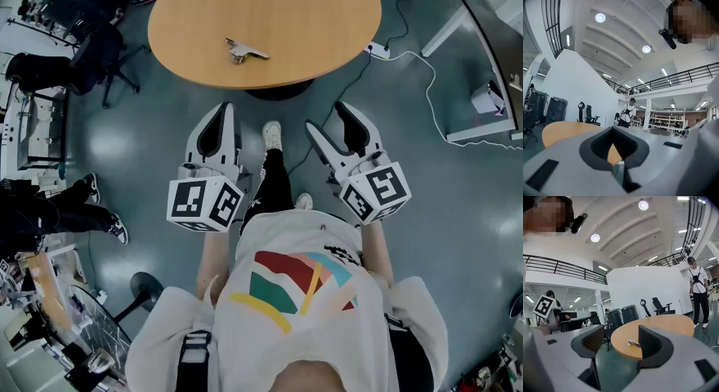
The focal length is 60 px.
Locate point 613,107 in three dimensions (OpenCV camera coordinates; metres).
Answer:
(-0.450, 0.527, 3.316)

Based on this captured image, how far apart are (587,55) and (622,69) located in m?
4.50

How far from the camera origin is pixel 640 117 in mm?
7878

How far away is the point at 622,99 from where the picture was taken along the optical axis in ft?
19.13

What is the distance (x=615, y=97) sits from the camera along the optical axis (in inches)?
137.77

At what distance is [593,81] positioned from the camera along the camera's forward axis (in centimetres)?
269.9

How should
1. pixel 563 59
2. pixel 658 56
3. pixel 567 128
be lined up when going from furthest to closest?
pixel 658 56 → pixel 563 59 → pixel 567 128

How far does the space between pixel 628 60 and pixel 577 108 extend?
6457 millimetres

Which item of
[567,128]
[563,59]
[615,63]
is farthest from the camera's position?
[615,63]

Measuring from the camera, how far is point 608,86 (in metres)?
3.27

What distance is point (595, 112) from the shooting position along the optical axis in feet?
8.45

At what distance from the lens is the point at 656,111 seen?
3.76 m

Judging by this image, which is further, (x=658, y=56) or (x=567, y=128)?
(x=658, y=56)

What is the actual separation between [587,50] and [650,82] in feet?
22.00

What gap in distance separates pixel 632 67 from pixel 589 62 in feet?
17.34

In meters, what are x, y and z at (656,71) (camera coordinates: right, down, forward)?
(3.790, -2.761, 5.455)

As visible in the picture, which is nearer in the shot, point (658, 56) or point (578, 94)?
point (578, 94)

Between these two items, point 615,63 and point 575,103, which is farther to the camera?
point 615,63

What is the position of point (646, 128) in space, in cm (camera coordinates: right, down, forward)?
(167.4, 192.9, 334.0)

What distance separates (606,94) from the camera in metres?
3.10

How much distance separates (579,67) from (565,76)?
0.86 meters

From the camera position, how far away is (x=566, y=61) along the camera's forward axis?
70.31 inches

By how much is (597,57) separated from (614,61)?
1.97 m
